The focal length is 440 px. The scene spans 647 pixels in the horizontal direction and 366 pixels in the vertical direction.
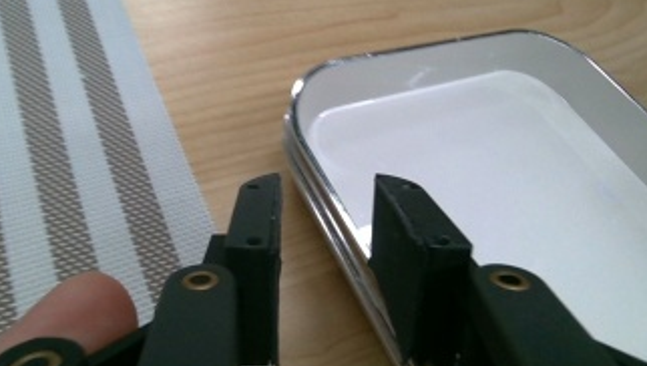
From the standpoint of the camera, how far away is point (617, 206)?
7.57 inches

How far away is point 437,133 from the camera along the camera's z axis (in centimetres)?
18.7

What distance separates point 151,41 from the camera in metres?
0.180

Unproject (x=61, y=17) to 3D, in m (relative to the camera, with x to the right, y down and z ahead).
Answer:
(-0.110, -0.070, 0.174)

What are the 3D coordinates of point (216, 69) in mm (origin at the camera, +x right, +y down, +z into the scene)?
(-46, -48, 182)

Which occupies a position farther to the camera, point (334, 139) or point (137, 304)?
point (334, 139)

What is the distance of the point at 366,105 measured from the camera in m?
0.184

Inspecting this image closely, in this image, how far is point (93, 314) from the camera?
2.74 inches

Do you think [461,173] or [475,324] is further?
[461,173]

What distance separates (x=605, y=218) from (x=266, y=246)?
16.9cm

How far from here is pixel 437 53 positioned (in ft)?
0.601

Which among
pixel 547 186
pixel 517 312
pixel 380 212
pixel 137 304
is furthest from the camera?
pixel 547 186

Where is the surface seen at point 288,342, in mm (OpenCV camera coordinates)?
(-11, 48, 130)

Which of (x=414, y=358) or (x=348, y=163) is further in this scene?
(x=348, y=163)

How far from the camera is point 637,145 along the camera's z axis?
20.0 cm

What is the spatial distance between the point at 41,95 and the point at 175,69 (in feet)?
0.167

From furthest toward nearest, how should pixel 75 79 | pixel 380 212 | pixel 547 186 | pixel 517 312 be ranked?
pixel 547 186, pixel 75 79, pixel 380 212, pixel 517 312

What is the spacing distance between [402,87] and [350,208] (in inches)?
2.50

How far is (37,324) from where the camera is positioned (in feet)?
0.213

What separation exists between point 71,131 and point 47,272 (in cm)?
5.2

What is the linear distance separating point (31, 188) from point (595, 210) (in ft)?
0.700

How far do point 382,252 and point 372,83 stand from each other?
0.328 feet

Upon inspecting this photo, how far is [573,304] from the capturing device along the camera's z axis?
16.2 centimetres
